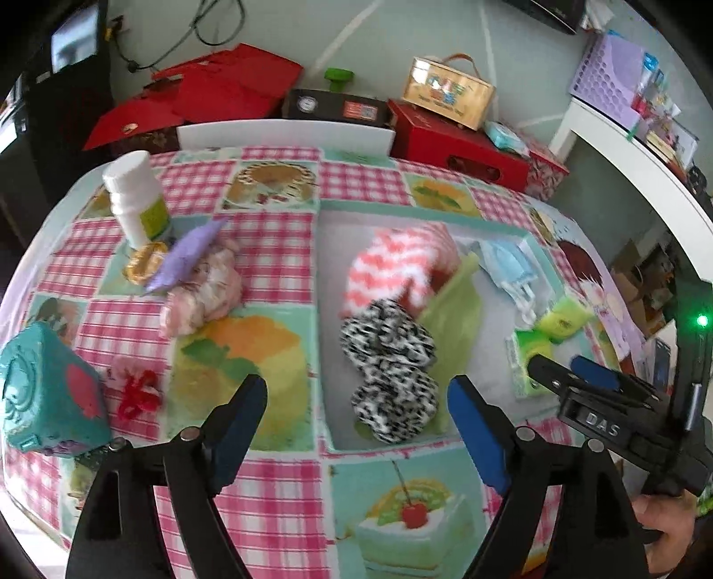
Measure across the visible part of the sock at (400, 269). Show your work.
Physical size ≈ 9.0 cm
Endpoints: (349, 270), (457, 268)
Size in the image = √((457 − 349)² + (270 − 268)²) = 108 px
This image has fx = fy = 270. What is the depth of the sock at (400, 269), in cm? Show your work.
Distance = focal length × physical size / size in the image = 270 × 9.0 / 108 = 22.5 cm
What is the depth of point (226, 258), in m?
0.217
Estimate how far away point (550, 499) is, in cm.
15.2
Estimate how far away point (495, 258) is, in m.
0.277
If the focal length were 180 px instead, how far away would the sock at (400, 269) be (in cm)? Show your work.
Distance = focal length × physical size / size in the image = 180 × 9.0 / 108 = 15.0 cm
